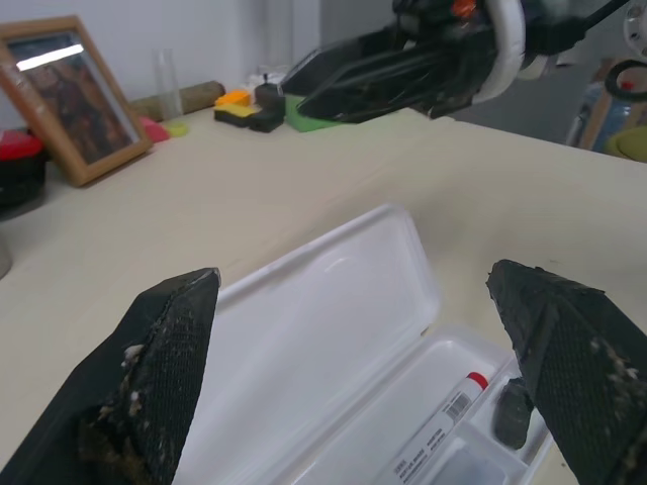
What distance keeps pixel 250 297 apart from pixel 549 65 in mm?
201

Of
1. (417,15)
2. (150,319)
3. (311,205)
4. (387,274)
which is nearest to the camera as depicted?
(150,319)

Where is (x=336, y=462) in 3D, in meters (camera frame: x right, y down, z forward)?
(0.007, 0.119, 0.216)

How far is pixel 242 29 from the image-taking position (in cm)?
75.5

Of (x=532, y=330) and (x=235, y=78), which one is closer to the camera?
(x=532, y=330)

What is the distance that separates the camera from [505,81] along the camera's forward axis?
201 mm

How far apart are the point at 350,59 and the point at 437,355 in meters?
0.197

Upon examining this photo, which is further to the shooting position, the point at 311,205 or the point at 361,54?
the point at 311,205

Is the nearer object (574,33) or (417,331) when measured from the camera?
(574,33)

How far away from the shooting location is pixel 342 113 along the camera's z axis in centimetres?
19.9

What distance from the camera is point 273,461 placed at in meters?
0.209

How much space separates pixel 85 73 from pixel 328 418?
0.518 meters

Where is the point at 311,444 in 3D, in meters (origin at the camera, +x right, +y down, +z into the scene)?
(-0.006, 0.112, 0.222)

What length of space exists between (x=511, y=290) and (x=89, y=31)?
0.703 m

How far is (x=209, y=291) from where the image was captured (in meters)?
0.095

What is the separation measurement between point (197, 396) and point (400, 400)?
19.0 centimetres

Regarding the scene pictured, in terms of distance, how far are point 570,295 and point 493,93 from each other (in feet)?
0.540

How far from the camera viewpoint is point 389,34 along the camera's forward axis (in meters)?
0.210

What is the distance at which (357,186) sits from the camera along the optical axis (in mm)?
481

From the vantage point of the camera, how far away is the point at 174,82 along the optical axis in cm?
59.5

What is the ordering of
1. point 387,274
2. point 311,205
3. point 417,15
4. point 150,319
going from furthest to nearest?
1. point 311,205
2. point 387,274
3. point 417,15
4. point 150,319

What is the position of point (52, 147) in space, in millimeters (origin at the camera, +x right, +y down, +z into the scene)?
(-319, -115, 463)

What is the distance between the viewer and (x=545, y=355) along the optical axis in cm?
7.9
